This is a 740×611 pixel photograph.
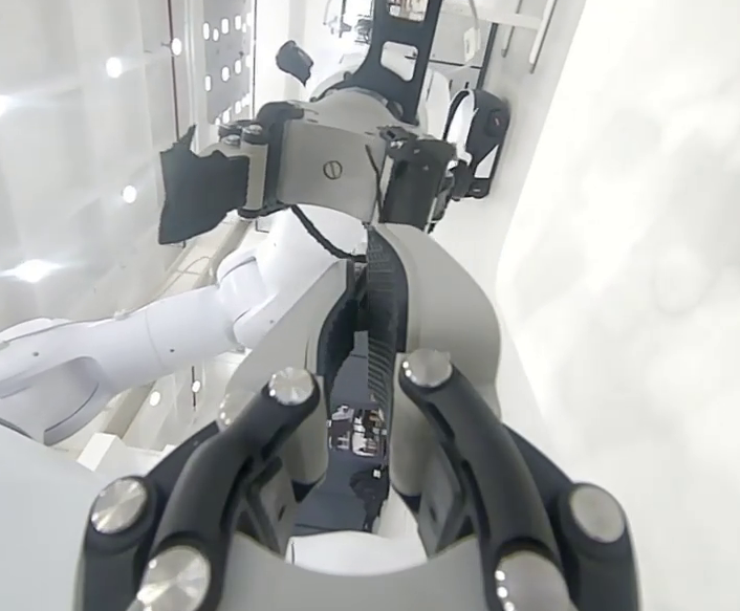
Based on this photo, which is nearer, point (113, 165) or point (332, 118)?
point (332, 118)

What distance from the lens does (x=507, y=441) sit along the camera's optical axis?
7.9 cm

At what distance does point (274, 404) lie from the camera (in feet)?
0.273

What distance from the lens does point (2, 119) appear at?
4114 millimetres

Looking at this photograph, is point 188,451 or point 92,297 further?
point 92,297

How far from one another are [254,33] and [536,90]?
543.0 centimetres

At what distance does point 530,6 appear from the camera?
2634 mm

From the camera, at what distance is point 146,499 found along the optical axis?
7.2cm

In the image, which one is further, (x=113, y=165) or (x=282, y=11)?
(x=282, y=11)

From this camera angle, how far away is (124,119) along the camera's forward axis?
558.6cm

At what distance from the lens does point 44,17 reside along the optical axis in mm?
4266

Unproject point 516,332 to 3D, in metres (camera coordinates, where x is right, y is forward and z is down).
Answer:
(0.170, 0.558, 0.028)

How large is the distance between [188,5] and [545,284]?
7435mm

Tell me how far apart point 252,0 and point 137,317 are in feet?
23.726

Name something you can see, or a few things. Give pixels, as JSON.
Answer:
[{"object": "zip tie", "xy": [318, 237]}]

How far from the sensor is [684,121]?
31.8 centimetres

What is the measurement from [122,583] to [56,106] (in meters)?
5.984

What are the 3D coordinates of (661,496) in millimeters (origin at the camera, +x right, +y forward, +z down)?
(178, 305, 114)
